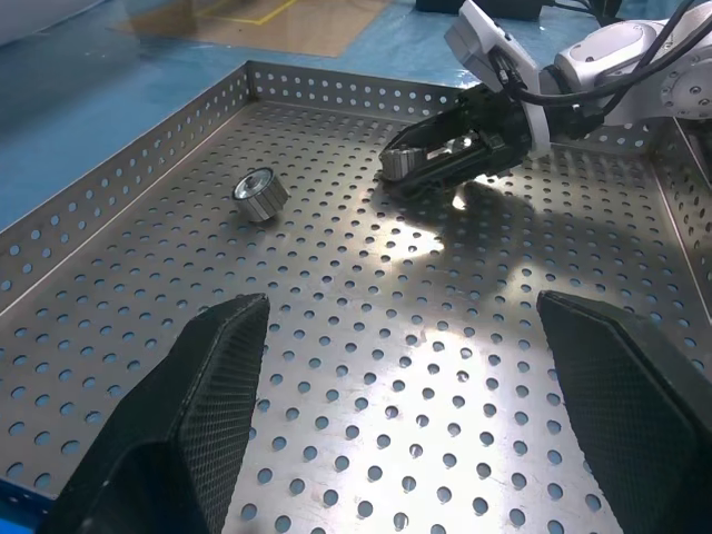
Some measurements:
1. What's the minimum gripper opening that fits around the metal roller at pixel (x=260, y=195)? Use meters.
approximately 0.033 m
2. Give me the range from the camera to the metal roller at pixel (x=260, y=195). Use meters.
approximately 0.290 m
